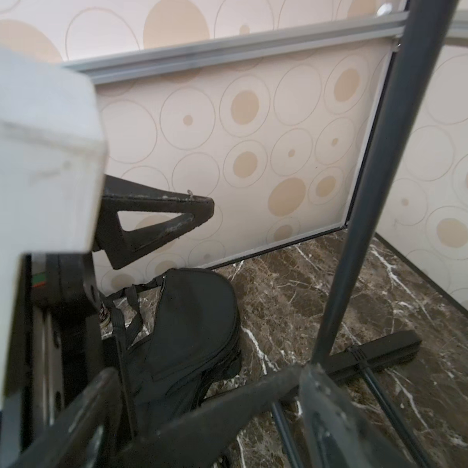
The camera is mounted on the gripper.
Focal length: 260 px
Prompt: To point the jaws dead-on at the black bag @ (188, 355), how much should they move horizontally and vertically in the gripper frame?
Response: left by 4.0 cm / down by 30.0 cm

